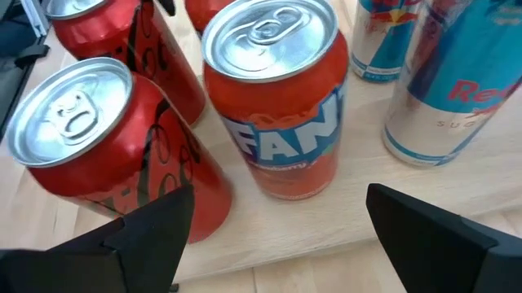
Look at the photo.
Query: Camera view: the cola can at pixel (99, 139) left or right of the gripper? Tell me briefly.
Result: Left, judging by the image.
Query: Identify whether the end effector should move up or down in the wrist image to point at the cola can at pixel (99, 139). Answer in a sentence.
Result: Head up to aim at the cola can at pixel (99, 139).
